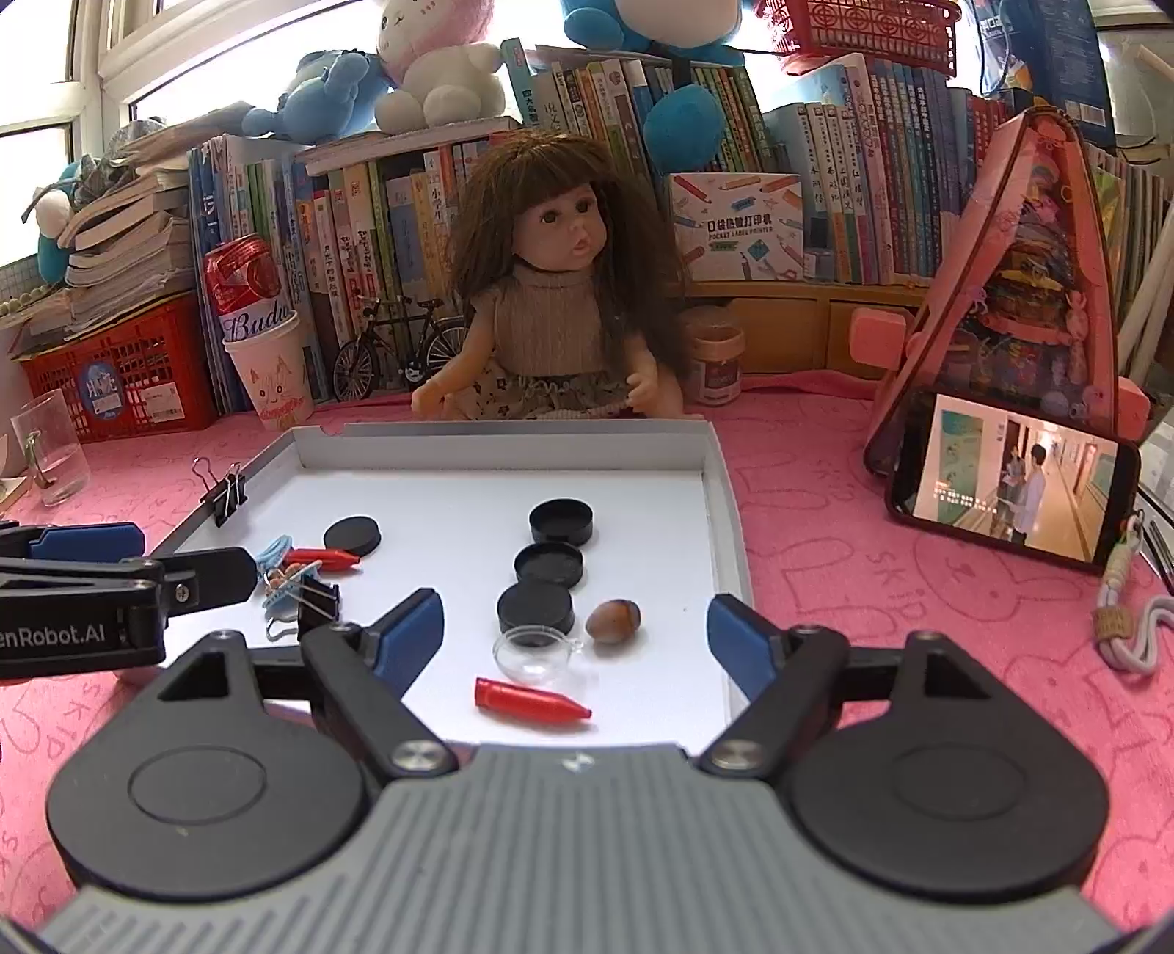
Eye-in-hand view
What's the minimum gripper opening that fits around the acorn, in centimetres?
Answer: 2.3 centimeters.
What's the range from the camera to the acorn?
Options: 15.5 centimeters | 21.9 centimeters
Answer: 21.9 centimeters
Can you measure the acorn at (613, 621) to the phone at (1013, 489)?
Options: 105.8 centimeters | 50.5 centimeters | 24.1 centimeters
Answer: 24.1 centimeters
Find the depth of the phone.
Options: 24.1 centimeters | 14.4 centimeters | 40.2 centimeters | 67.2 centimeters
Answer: 24.1 centimeters
